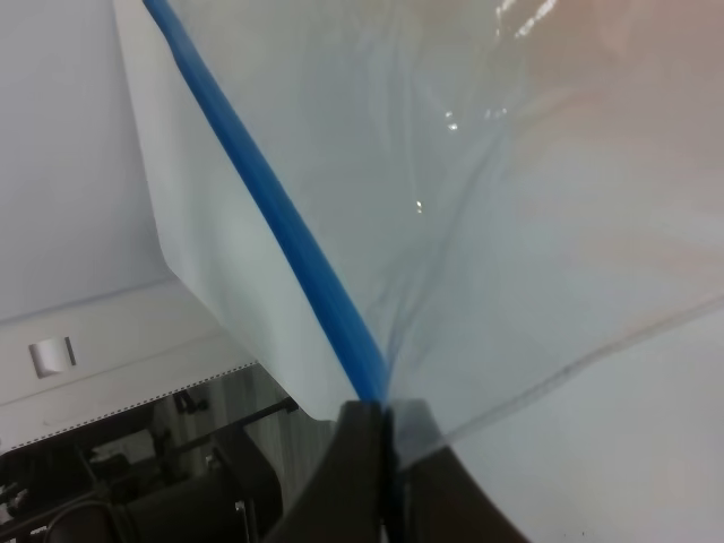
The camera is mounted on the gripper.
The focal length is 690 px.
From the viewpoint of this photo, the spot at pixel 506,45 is 27.3cm away.
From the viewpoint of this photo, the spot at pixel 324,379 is 49.6cm away.
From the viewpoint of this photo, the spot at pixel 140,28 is 63.8cm away.
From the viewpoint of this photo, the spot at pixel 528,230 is 28.5cm away.
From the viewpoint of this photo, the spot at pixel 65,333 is 128.3cm away.
